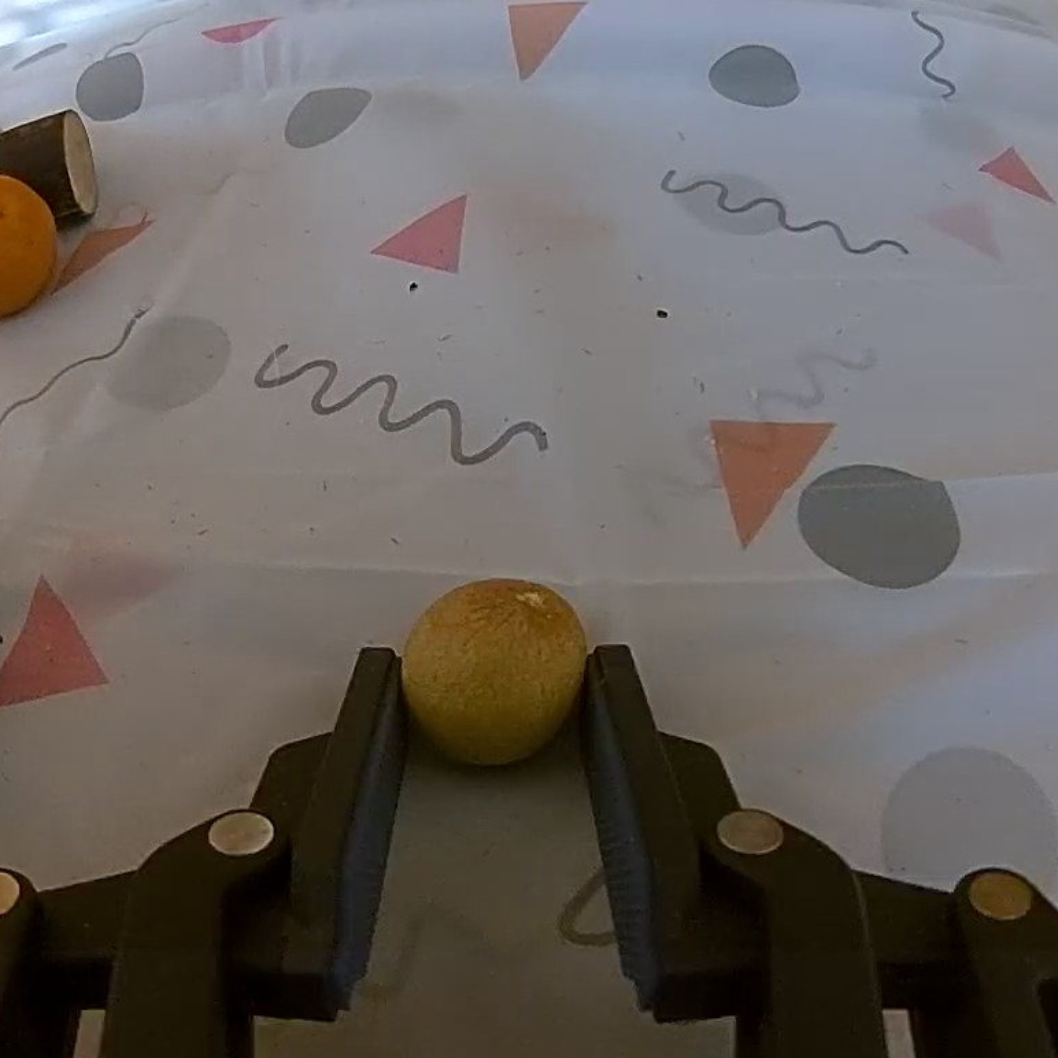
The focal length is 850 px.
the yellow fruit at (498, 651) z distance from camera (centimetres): 11
